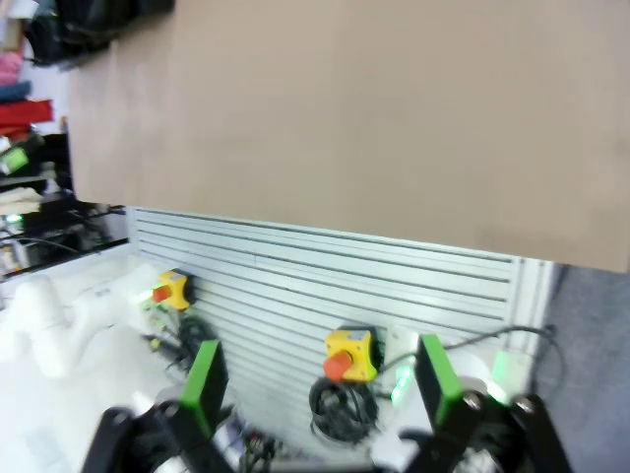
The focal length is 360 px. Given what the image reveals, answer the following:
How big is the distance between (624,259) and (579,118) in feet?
0.48

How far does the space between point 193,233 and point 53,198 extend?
8.415 feet

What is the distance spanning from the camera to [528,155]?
0.973 ft

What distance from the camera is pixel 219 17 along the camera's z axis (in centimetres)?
44.8

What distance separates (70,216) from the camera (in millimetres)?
2627

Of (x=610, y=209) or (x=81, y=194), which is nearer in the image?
(x=610, y=209)

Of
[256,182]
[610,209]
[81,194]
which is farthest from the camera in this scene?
[81,194]

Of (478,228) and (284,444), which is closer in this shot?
(478,228)

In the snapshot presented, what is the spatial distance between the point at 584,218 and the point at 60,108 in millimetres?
3310

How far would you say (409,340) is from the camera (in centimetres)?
56.7

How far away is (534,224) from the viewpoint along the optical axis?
0.31 meters

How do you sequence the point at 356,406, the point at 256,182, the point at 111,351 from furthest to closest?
the point at 111,351, the point at 356,406, the point at 256,182

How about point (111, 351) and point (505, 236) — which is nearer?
point (505, 236)

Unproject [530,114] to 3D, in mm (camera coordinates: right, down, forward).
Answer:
(206, -122, 284)

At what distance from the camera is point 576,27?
229mm

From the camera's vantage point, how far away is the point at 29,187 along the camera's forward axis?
1511 mm

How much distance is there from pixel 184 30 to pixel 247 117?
0.22 meters

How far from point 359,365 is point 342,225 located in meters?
0.27

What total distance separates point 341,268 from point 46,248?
11.422 ft

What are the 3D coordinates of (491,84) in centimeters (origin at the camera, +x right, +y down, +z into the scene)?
(17.3, -15.4, 29.6)

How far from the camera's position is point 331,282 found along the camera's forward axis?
626 millimetres

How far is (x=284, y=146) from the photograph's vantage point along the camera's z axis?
0.45 meters

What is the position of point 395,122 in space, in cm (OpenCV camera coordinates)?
(8.6, -12.8, 36.3)
